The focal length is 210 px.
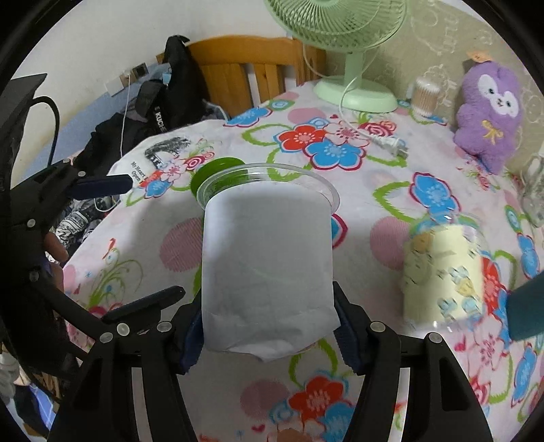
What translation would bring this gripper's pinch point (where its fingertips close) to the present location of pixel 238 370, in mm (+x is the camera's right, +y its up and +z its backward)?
(-25, -66, 0)

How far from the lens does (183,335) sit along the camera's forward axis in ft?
0.227

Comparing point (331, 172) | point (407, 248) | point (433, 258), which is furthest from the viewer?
point (331, 172)

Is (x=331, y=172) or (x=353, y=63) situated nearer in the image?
(x=331, y=172)

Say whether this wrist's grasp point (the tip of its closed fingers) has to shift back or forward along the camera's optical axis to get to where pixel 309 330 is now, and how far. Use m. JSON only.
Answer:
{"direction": "back", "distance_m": 0.059}

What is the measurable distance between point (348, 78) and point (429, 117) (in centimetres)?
19.0

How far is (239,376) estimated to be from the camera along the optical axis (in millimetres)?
127

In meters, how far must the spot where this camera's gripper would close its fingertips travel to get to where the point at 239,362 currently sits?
0.065

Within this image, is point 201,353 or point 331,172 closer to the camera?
point 201,353

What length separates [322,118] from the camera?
0.944 ft

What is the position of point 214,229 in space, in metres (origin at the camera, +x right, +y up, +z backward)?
(-0.024, 0.001, -0.086)

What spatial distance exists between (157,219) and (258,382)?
7.67 inches

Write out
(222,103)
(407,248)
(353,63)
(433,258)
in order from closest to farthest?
(433,258) < (407,248) < (353,63) < (222,103)

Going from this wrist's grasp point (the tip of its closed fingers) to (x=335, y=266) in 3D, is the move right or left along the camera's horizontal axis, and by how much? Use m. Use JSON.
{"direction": "right", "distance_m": 0.052}

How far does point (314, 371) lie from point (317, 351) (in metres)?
0.016

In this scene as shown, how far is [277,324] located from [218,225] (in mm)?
46

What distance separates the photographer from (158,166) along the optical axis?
403 millimetres

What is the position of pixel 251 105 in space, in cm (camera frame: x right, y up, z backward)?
(-7.1, 47.3, -67.7)

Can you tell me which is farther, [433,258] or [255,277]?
[433,258]

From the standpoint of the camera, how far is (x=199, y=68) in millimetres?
628

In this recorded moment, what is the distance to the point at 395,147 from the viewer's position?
217 mm

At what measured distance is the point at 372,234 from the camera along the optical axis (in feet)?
0.573

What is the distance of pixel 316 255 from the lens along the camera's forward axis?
0.263 ft

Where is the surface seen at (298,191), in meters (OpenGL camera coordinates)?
(0.011, 0.016, -0.084)

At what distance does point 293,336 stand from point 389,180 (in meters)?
0.212

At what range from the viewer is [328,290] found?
7.9cm

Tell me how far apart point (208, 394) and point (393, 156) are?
323mm
